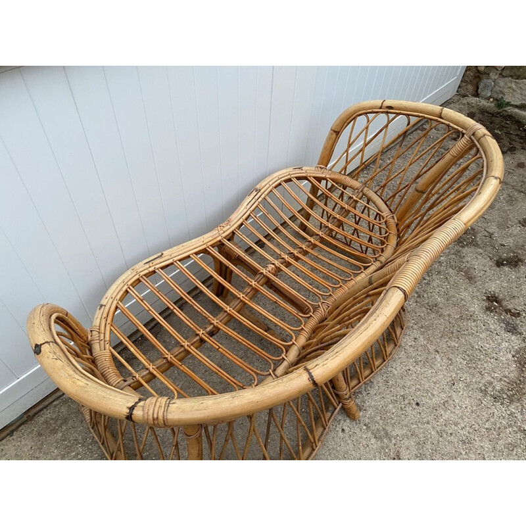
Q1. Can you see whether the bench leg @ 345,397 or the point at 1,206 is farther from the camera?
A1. The bench leg @ 345,397

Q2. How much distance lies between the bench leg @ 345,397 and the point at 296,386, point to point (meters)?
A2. 0.48 metres

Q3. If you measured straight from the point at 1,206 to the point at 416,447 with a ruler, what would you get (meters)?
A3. 1.09 metres

